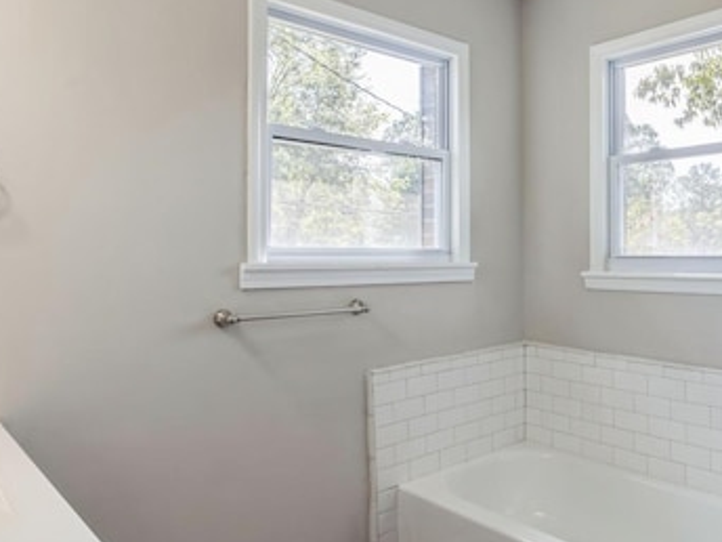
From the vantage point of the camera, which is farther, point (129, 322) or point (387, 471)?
point (387, 471)

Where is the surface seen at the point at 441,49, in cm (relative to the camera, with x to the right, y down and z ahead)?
(35, -92, 267)

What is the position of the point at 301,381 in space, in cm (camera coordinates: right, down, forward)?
(-19, 39, 230)

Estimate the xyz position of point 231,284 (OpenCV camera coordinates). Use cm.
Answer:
(-40, 5, 215)

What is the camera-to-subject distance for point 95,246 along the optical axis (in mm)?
1938

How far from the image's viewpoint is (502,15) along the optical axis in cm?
289

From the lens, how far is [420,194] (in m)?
2.71

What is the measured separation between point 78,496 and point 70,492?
0.03 m

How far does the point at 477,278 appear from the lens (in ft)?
9.18

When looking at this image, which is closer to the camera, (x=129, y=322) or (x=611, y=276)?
(x=129, y=322)

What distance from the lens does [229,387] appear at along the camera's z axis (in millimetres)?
2152

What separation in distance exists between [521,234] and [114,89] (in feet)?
5.88

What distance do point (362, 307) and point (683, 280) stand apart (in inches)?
48.7

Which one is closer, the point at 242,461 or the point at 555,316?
the point at 242,461

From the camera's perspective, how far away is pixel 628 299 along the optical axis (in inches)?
98.5

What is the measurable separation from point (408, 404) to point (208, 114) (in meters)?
1.29

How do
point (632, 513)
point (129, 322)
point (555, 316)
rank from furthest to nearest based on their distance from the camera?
point (555, 316) > point (632, 513) > point (129, 322)

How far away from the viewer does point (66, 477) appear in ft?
6.18

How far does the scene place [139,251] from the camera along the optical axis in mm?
2002

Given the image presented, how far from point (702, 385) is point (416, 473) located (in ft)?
3.87

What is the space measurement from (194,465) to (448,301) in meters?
1.18

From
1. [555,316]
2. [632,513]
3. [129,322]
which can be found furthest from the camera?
[555,316]

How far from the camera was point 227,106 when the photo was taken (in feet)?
7.06
